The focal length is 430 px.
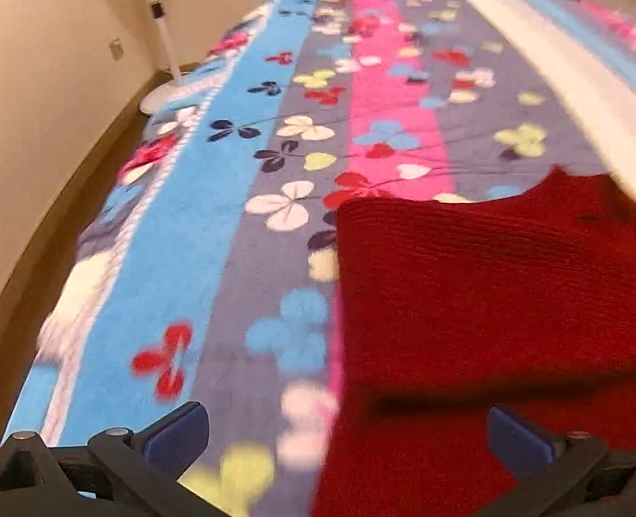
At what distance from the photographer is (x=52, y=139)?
1266mm

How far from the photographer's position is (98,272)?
0.385 m

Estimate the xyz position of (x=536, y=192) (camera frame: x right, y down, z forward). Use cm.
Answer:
(19.9, -6.5, 35.5)

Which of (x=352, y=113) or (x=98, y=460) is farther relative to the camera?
(x=352, y=113)

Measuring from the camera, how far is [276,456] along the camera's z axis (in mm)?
249

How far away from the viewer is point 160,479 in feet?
0.234

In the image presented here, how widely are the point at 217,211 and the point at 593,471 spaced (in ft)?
1.316

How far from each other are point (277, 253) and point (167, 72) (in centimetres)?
190.7

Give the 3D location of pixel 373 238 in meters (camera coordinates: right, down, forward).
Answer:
(0.042, -0.015, 0.322)

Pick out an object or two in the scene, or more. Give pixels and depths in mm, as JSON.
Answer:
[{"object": "floral striped blanket", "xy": [271, 161], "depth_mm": 482}, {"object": "red knit sweater", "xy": [536, 287], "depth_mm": 270}]

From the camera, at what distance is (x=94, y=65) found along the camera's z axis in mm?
1448

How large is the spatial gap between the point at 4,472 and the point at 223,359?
0.240m

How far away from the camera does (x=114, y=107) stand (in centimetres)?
161.3

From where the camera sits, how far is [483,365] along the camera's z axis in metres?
0.240

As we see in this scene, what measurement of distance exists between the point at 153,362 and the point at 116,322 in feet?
0.204

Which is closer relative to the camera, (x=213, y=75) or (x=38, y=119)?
(x=213, y=75)

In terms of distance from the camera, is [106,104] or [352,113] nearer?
[352,113]

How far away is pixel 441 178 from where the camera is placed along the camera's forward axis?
42.8cm
